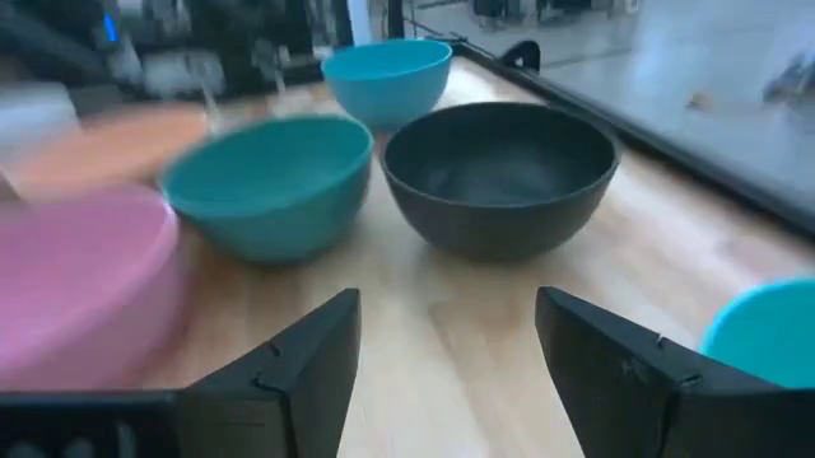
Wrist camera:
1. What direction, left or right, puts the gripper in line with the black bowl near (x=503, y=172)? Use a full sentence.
From the hand's current position, the black bowl is to the right.
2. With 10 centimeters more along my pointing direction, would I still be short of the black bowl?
Yes
